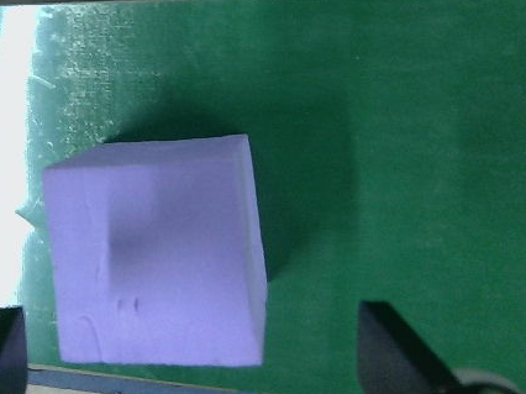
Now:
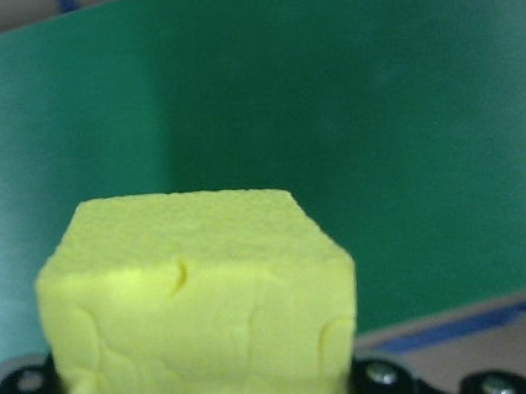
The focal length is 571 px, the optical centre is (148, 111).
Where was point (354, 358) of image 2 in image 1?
on the gripper
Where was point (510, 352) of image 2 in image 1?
out of view
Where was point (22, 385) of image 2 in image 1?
on the gripper
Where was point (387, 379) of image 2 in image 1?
on the gripper
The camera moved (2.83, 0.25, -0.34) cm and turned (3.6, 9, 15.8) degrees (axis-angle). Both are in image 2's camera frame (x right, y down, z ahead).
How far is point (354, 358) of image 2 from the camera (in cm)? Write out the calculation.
Match in image 1: it moves with the camera, so can't triangulate
Estimated depth: about 11.7 cm
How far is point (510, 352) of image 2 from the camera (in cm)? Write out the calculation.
Match in image 1: out of view, so can't triangulate
Estimated depth: about 30.9 cm
